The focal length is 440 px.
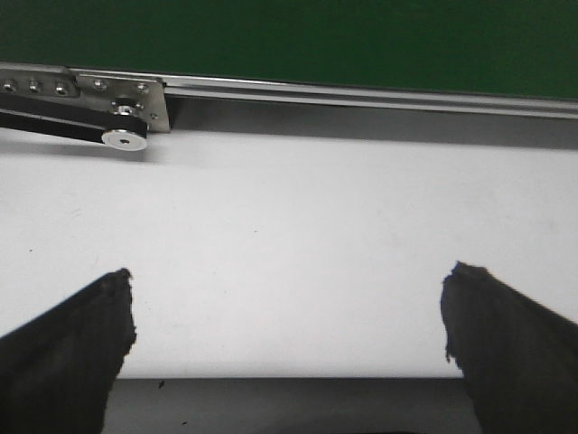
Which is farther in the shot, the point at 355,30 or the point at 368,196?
the point at 368,196

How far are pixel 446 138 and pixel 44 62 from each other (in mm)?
292

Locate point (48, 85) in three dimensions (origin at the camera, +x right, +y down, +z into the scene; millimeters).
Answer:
(-144, -66, 266)

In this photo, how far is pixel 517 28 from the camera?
0.32m

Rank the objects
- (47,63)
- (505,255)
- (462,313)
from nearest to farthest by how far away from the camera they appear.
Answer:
(462,313), (47,63), (505,255)

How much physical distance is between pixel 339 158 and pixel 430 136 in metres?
0.08

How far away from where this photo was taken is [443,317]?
4.09 inches

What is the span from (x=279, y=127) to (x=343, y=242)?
0.336ft

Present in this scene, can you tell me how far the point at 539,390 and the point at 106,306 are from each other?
0.258ft

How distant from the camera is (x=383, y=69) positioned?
0.956ft

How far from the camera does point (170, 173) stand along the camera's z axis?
32.2 cm

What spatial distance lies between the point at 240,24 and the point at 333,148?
11.6cm

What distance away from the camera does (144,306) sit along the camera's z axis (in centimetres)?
29.0

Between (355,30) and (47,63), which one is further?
(355,30)

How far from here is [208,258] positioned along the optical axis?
307 millimetres

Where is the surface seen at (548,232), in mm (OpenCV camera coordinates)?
(201, 28, 346)

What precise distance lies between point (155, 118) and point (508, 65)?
0.24m

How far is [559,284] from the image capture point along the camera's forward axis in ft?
1.09

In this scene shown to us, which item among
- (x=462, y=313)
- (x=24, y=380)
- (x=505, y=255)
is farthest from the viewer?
(x=505, y=255)

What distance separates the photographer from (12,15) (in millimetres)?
265

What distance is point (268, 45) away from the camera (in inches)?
11.20

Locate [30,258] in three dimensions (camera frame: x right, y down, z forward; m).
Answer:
(-0.168, 0.040, 0.289)

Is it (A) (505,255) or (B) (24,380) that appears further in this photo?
(A) (505,255)
